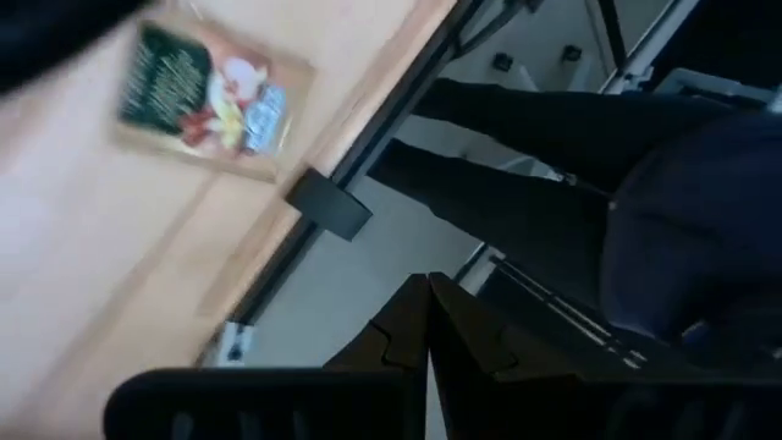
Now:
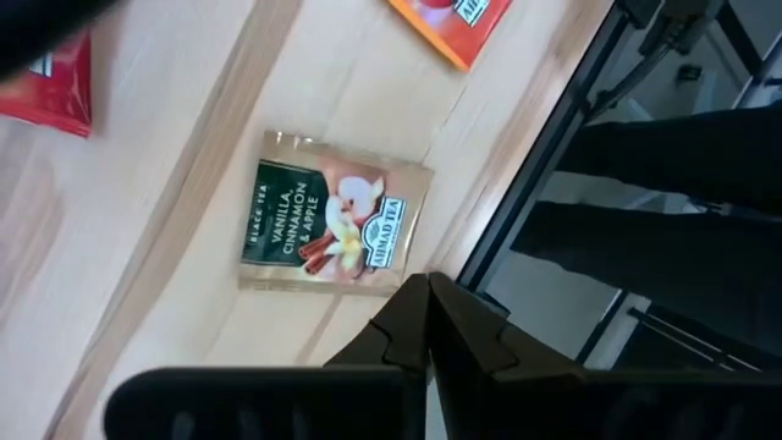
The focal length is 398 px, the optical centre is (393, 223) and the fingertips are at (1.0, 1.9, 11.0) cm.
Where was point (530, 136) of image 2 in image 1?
[407, 60]
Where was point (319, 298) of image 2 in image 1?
[196, 172]
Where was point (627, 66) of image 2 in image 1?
[492, 14]
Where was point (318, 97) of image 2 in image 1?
out of view
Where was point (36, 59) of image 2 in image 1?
out of view
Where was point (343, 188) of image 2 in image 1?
[229, 68]
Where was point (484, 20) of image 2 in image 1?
out of view
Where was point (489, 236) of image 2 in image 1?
[361, 143]
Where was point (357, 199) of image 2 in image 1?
[241, 82]
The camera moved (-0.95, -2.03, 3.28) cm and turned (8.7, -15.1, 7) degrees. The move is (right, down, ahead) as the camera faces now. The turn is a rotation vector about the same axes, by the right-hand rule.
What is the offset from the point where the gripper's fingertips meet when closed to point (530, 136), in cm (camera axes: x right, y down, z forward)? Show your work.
Same point in image 1: (407, 60)
Lens distortion: small
With the camera's turn undone = (407, 60) rotated by (-8.7, 15.1, -7) degrees = (495, 116)
Shift in x = 495 − 530 = -35 px
Pixels from centre = 495 − 393 = 102 px
Depth = (focal length × move right − pixels from centre × move ahead) ÷ shift = (398 × (-0.95) − 102 × 3.28) ÷ (-35) = (-378.1 − 334.56) ÷ (-35) = -712.66 ÷ (-35) = 20.4 cm
Right of the camera = (x − centre x) × depth ÷ focal length = (530 − 393) × 20.4 ÷ 398 = 7.0 cm
Down from the camera = (y − centre y) × depth ÷ focal length = (136 − 223) × 20.4 ÷ 398 = -4.5 cm
Offset = (right, down, depth) − fingertips = (7.0, -4.5, 20.4) − (1.0, 1.9, 11.0) = (6.0, -6.4, 9.4) cm
Between the fingers? no
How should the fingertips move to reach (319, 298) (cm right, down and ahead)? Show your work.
Same point in image 1: (196, 172)
Lens distortion: small
With the camera's turn undone = (196, 172) rotated by (-8.7, 15.1, -7) degrees = (314, 251)
Shift in y = 251 − 298 = -47 px
Pixels from centre = 251 − 223 = 28 px
Depth = (focal length × move down − pixels from centre × move ahead) ÷ shift = (398 × (-2.03) − 28 × 3.28) ÷ (-47) = (-807.94 − 91.84) ÷ (-47) = -899.78 ÷ (-47) = 19.1 cm
Right of the camera = (x − centre x) × depth ÷ focal length = (319 − 393) × 19.1 ÷ 398 = -3.6 cm
Down from the camera = (y − centre y) × depth ÷ focal length = (298 − 223) × 19.1 ÷ 398 = 3.6 cm
Offset = (right, down, depth) − fingertips = (-3.6, 3.6, 19.1) − (1.0, 1.9, 11.0) = (-4.6, 1.7, 8.1) cm
Between the fingers? no
